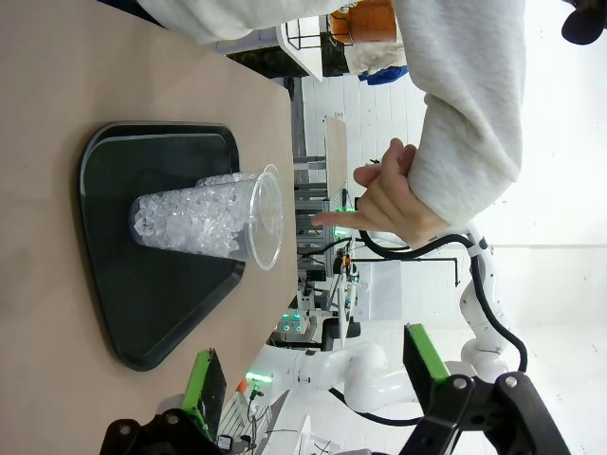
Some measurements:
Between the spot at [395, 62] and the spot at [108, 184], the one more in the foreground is the spot at [108, 184].
